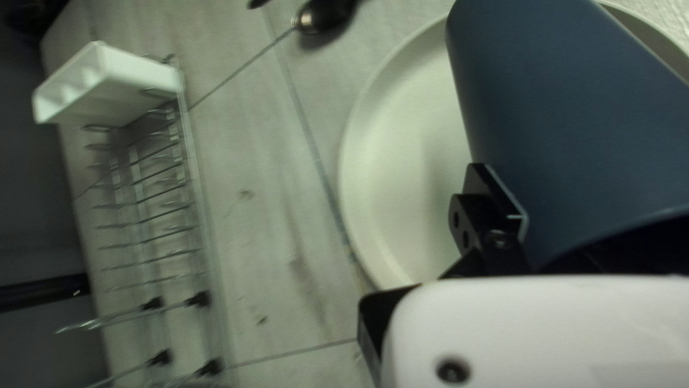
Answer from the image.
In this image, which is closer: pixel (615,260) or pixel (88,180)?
The nearer one is pixel (615,260).
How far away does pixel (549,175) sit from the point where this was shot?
Close to 4.2 inches.
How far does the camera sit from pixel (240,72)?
I'd estimate 16.4 inches.
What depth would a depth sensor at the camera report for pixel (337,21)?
About 13.5 inches.
